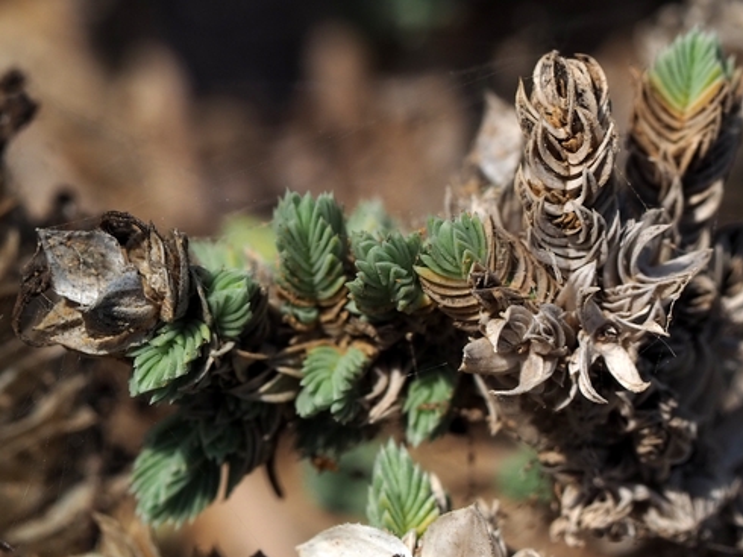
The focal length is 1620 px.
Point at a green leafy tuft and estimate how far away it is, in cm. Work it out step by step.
Position in the image: (200, 456)
Endpoints: (137, 504), (273, 404)
Size in pixels = √((273 − 137)² + (504 − 404)²) = 169 px
Real size ≈ 1.2 cm
Depth = focal length × real size ÷ size in pixels = 1620 × 1.2 ÷ 169 = 11.5 cm
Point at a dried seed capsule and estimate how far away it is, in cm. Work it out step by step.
Position in the image: (102, 286)
Endpoints: (15, 313), (187, 258)
Size in pixels = √((187 − 15)² + (313 − 258)²) = 181 px
Real size ≈ 1.2 cm
Depth = focal length × real size ÷ size in pixels = 1620 × 1.2 ÷ 181 = 10.7 cm
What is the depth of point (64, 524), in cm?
13.6
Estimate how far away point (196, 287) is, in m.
0.108
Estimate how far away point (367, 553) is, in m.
0.108
